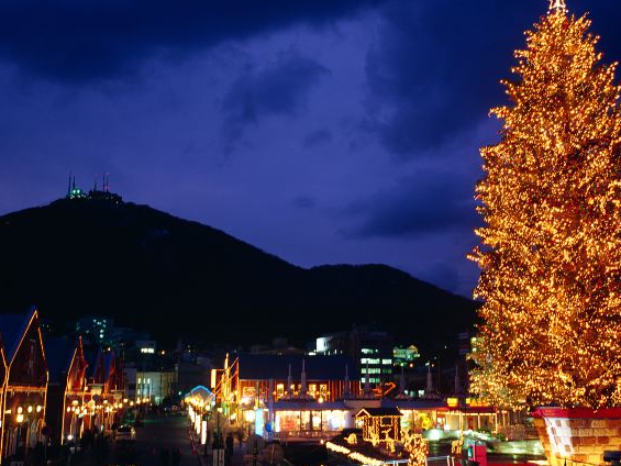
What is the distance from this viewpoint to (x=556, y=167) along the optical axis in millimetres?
26362

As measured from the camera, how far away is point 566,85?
26.6m

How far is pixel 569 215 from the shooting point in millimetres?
25881

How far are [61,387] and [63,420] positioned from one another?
237cm

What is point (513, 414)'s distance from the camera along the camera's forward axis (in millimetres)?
53007

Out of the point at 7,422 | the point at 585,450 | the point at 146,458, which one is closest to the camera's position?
the point at 585,450

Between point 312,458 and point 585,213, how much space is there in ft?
69.7

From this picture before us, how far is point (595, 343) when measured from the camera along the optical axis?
24.8m

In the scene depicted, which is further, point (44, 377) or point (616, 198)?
point (44, 377)

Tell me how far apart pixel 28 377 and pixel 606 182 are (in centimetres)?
3339

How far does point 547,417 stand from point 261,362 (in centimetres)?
5428

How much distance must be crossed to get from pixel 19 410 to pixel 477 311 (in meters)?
26.1

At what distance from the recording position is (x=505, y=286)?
27074 mm

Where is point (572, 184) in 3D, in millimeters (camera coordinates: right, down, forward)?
(9590, -1792, 25722)

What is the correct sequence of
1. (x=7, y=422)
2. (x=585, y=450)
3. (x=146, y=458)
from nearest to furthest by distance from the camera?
(x=585, y=450) < (x=7, y=422) < (x=146, y=458)

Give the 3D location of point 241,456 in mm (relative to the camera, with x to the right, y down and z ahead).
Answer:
(-4510, 14631, 46812)

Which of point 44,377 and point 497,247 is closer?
point 497,247

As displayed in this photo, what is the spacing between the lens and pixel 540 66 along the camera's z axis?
27.3m

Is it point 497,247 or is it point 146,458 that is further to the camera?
point 146,458

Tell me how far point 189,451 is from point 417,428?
17.3 metres

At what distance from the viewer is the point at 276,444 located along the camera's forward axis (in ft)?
165

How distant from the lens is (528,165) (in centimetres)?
2658

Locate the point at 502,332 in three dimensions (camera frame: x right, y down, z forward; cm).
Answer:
(749, 387, 2748)
